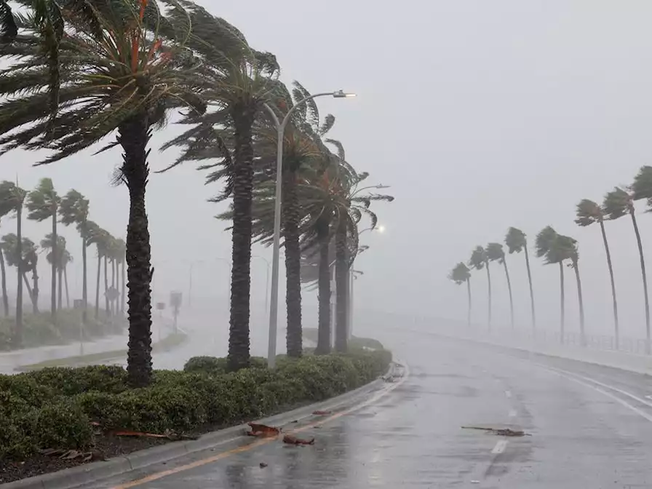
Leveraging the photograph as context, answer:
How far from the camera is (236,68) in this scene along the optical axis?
68.1 feet

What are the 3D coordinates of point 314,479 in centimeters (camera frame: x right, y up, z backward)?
(-15, -304, -1125)

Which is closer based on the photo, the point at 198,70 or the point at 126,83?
the point at 126,83

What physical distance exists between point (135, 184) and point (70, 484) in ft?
27.1

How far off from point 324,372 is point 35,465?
1352 cm

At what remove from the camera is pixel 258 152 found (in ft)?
91.1

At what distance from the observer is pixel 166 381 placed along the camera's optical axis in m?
16.8

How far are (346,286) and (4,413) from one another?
36.1 metres

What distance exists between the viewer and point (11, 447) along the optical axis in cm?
1002

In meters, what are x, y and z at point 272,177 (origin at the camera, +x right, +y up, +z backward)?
(-1.80, 2.24, -29.25)

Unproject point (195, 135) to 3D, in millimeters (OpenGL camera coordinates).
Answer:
(-3526, 2936, -23409)

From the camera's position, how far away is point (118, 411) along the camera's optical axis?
1305cm

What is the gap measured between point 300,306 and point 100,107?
531 inches

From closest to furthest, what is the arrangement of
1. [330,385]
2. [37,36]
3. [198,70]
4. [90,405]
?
[90,405] < [37,36] < [198,70] < [330,385]

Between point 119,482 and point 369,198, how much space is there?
30139 millimetres

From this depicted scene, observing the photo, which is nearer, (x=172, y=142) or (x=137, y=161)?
(x=137, y=161)

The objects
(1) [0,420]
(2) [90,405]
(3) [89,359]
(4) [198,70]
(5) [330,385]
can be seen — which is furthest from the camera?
(3) [89,359]

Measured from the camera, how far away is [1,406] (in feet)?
37.8

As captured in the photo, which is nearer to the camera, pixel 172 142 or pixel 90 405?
pixel 90 405

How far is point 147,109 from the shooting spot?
16734mm

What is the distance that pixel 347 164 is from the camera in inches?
1426

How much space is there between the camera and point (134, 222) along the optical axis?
674 inches

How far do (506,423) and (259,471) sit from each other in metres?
9.19
